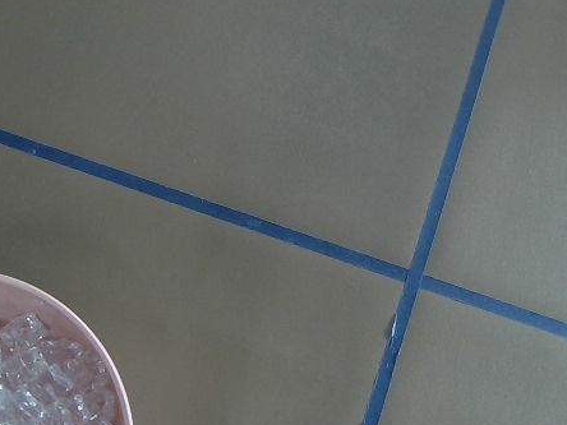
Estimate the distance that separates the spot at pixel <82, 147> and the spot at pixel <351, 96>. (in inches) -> About 8.1 in
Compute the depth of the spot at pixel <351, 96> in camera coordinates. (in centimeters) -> About 45.4 cm
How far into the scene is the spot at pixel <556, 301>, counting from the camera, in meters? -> About 0.430 m
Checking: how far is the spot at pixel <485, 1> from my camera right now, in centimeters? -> About 47.9 cm
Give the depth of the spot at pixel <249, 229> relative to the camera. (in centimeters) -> About 42.7 cm
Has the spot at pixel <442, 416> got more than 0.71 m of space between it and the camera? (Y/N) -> N
